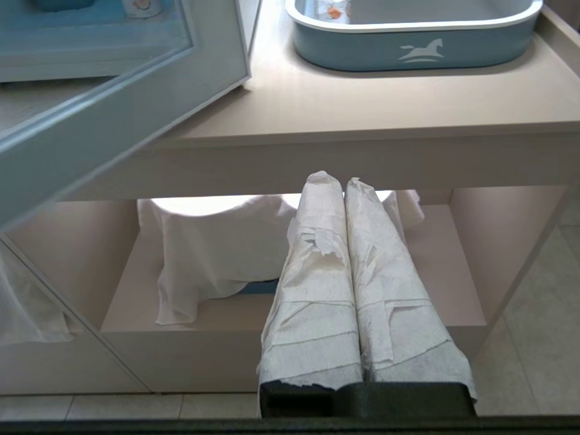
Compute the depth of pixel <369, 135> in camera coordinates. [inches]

It's 17.3 in away.

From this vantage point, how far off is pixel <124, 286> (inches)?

It's about 36.2 in away.

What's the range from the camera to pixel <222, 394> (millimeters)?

Its depth is about 1110 mm.

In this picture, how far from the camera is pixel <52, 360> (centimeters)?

Close to 96.2 cm.

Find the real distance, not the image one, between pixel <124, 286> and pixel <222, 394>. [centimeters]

About 43.2 cm, straight-line.

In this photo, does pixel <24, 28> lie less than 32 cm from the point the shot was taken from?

no

